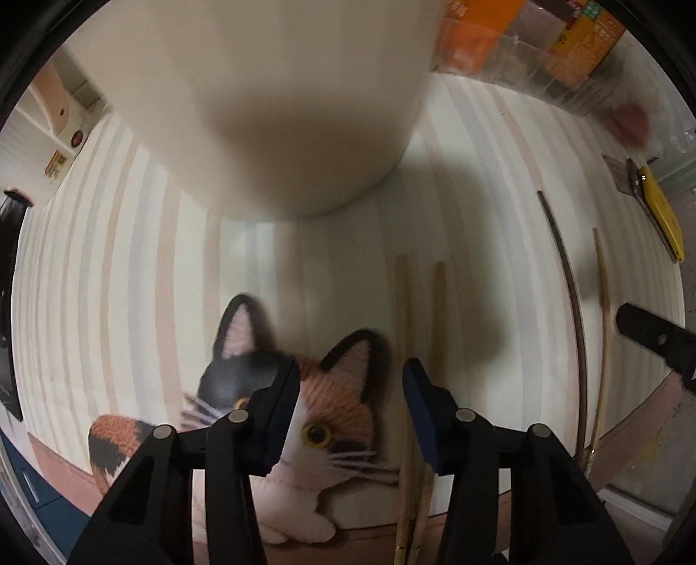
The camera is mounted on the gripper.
The distance from the camera to the spot at pixel x=452, y=171 comes out to 15.2 cm.
As the crow flies, the spot at pixel x=184, y=307 to the spot at pixel x=405, y=464 is 15.9 cm.
The spot at pixel x=184, y=307 is at a depth of 13.6 cm.
The straight-line distance between the spot at pixel x=442, y=266 and the spot at pixel x=292, y=260 is 8.3 cm.
